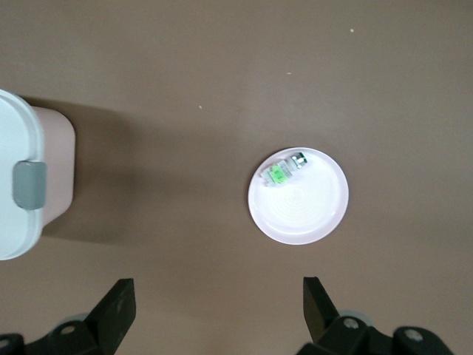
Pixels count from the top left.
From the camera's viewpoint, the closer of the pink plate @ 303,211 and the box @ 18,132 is the box.
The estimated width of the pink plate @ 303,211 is 18.6cm.
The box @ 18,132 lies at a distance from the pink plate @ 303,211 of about 46.4cm.
